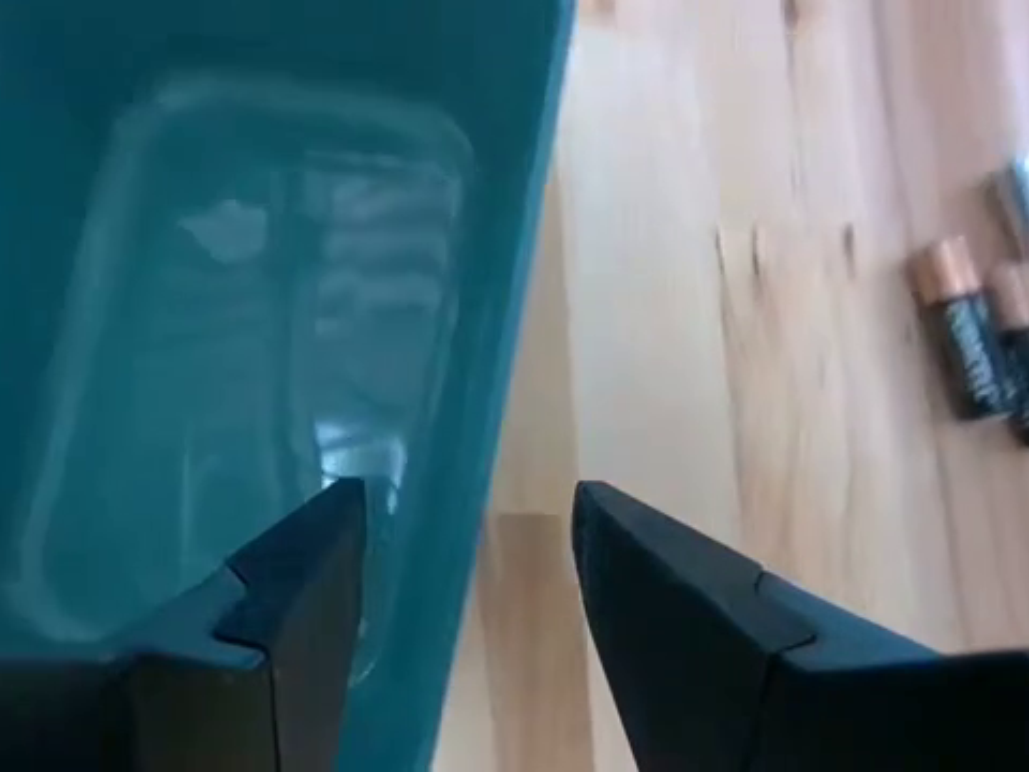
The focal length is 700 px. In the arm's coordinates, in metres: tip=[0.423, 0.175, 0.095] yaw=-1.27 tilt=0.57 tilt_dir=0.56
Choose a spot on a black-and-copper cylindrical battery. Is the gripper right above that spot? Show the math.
Black-and-copper cylindrical battery: pixel (948, 286)
Spot straight below the gripper: (502, 522)
Error right in the image ~ 0.119 m
Error up in the image ~ 0.060 m
Image right, in the arm's axes = (cos(yaw), sin(yaw)) = (cos(-1.27), sin(-1.27)) = (0.296, -0.955)
Image up, in the arm's axes = (-sin(yaw), cos(yaw)) = (0.955, 0.296)
Move = error right * image right + error up * image up = 0.119 * (0.296, -0.955) + 0.060 * (0.955, 0.296) = (0.093, -0.096) m
New position = tip + move = (0.423, 0.175) + (0.093, -0.096) = (0.516, 0.079) m
Distance to move = sqrt(0.093**2 + (-0.096)**2) = 0.134 m
Lined up (within 0.02 m)? 0.134 >= 0.02, so no
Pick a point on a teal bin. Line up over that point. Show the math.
Teal bin: pixel (209, 339)
Spot straight below the gripper: (502, 522)
Error right in the image ~ -0.081 m
Error up in the image ~ 0.051 m
Image right, in the arm's axes = (cos(yaw), sin(yaw)) = (cos(-1.27), sin(-1.27)) = (0.296, -0.955)
Image up, in the arm's axes = (-sin(yaw), cos(yaw)) = (0.955, 0.296)
Move = error right * image right + error up * image up = -0.081 * (0.296, -0.955) + 0.051 * (0.955, 0.296) = (0.025, 0.092) m
New position = tip + move = (0.423, 0.175) + (0.025, 0.092) = (0.448, 0.267) m
Distance to move = sqrt(0.025**2 + 0.092**2) = 0.095 m
Lined up already (within 0.02 m)? 0.095 >= 0.02, so no
